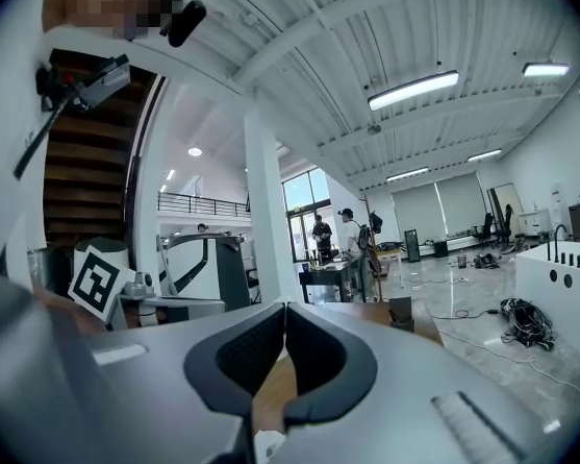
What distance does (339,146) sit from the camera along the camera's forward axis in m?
2.477

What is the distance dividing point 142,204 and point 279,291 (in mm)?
1085

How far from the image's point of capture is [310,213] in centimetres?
648.0

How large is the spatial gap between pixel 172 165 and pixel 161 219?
87.05 inches

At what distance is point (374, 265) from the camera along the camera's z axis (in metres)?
2.424

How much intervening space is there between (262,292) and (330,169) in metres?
2.993

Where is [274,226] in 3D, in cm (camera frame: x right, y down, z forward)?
(-12.4, -4.1, 123.6)

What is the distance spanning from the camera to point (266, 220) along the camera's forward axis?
1252 millimetres

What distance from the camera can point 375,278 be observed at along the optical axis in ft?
11.873

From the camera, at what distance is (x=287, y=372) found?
411mm

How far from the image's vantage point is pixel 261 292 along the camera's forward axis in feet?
4.217

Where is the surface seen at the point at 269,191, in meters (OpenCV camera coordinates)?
(-0.172, -0.336, 1.263)

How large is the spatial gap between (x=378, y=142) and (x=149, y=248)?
3711 mm

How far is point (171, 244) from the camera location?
43.38 inches

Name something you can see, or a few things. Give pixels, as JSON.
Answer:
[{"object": "tall windows", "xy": [300, 193]}]

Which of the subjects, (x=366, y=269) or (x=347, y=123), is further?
(x=366, y=269)

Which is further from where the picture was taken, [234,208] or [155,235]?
[234,208]

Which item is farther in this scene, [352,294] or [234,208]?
[234,208]
